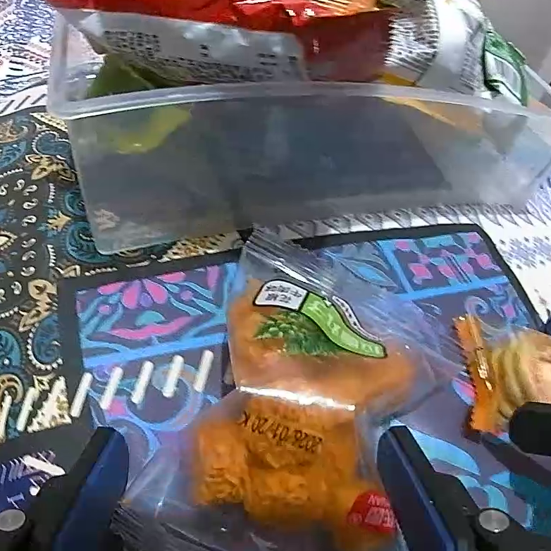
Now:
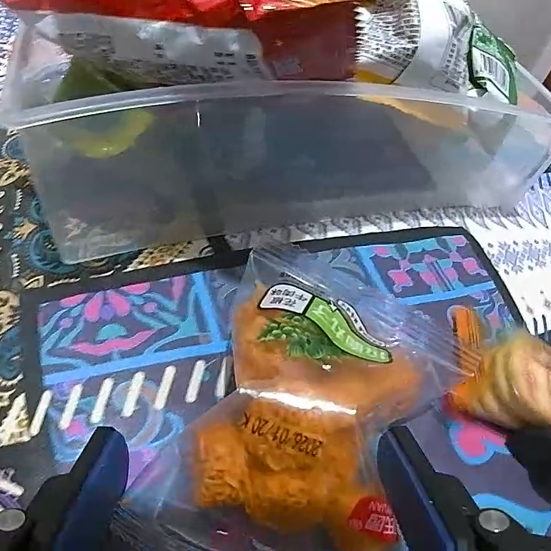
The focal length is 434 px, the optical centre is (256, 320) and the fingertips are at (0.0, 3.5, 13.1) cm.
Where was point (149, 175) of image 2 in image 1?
[179, 171]
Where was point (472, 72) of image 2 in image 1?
[486, 75]
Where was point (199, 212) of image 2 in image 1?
[229, 207]
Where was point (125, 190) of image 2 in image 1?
[155, 186]
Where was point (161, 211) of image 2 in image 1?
[191, 205]
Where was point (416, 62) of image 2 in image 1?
[436, 66]
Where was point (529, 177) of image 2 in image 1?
[538, 176]
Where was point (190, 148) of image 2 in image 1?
[216, 147]
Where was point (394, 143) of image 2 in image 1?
[411, 144]
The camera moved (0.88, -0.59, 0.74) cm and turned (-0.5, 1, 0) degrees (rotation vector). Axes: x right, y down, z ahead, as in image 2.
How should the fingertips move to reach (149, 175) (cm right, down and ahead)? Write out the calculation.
In image 1: (179, 171)
Lens distortion: too large to triangulate
Depth ~ 12.8 cm
Right of the camera ~ -3.4 cm
Down from the camera ~ -4.6 cm
Offset = (right, down, depth) - fingertips = (-3.4, -4.6, 12.8) - (0.0, 3.5, 13.1) = (-3.4, -8.1, -0.3) cm
Is that point where the fingertips would close? no
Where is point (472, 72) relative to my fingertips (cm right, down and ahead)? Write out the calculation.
In image 1: (486, 75)
Lens distortion: too large to triangulate
Depth ~ 14.7 cm
Right of the camera ~ 9.3 cm
Down from the camera ~ -10.7 cm
Offset = (right, down, depth) - fingertips = (9.3, -10.7, 14.7) - (0.0, 3.5, 13.1) = (9.3, -14.2, 1.6) cm
Is that point where the fingertips would close? no
